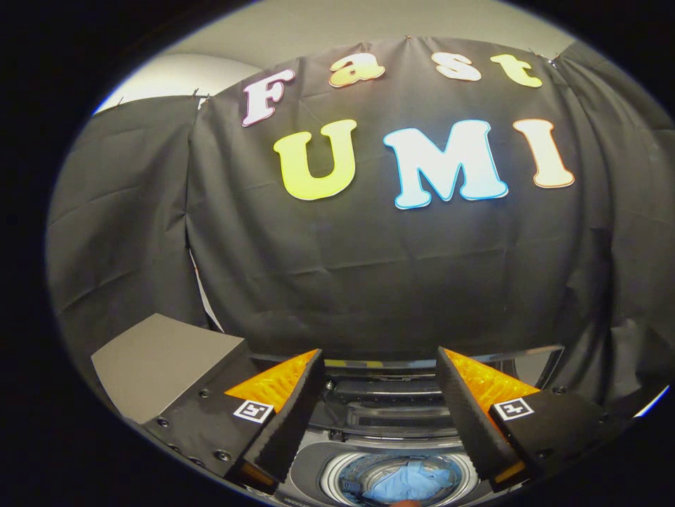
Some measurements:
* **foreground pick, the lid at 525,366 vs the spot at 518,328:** lid at 525,366
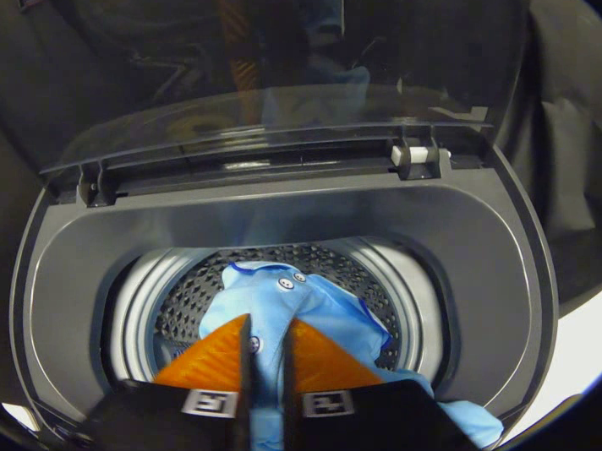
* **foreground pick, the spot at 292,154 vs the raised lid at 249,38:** raised lid at 249,38
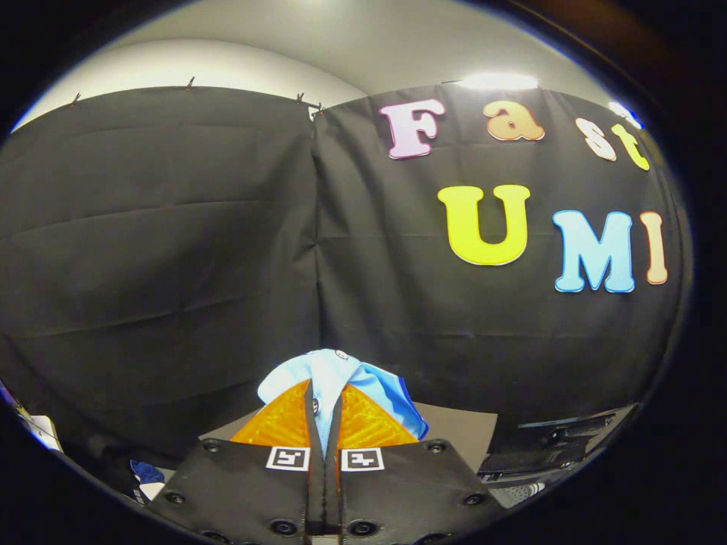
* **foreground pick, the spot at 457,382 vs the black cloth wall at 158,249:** black cloth wall at 158,249
